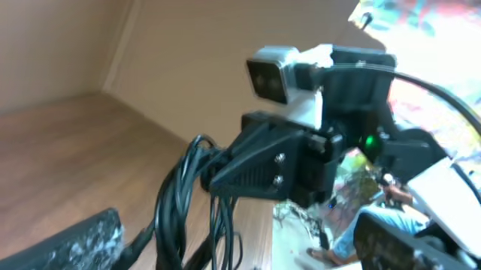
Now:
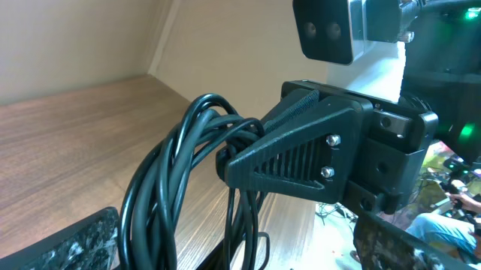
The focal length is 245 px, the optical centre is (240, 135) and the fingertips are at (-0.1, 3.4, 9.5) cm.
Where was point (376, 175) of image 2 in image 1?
[310, 179]
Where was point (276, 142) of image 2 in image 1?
[242, 162]
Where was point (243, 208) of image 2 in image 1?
[222, 211]
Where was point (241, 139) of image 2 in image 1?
[220, 162]
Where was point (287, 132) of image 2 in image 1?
[250, 154]
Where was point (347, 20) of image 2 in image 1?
[280, 79]
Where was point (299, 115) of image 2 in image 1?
[256, 141]
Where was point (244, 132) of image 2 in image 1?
[222, 157]
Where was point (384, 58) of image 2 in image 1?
[308, 100]
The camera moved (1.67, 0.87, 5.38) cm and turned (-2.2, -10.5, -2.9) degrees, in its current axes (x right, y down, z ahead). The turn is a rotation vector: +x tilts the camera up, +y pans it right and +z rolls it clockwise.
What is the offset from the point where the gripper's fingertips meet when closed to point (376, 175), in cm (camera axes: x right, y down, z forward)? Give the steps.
Match in image 1: (310, 179)
Lens distortion: small, but the parallax is too slight for a reliable depth
Estimated depth ~ 14.5 cm
Right of the camera = (x - centre x) * depth / focal length = (376 - 240) * 14.5 / 245 = 8.0 cm
Down from the camera = (y - centre y) * depth / focal length = (175 - 135) * 14.5 / 245 = 2.4 cm
Offset = (right, down, depth) - fingertips = (8.0, 2.4, 14.5) - (-0.1, 3.4, 9.5) = (8.1, -1.0, 5.0) cm
Would the fingertips close on that exact spot? no
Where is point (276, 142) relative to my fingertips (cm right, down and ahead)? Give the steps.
Match in image 1: (242, 162)
Lens distortion: small, but the parallax is too slight for a reliable depth
Estimated depth ~ 13.0 cm
Right of the camera = (x - centre x) * depth / focal length = (276 - 240) * 13.0 / 245 = 1.9 cm
Down from the camera = (y - centre y) * depth / focal length = (142 - 135) * 13.0 / 245 = 0.4 cm
Offset = (right, down, depth) - fingertips = (1.9, 0.4, 13.0) - (-0.1, 3.4, 9.5) = (2.0, -3.0, 3.5) cm
Would the fingertips close on that exact spot? no
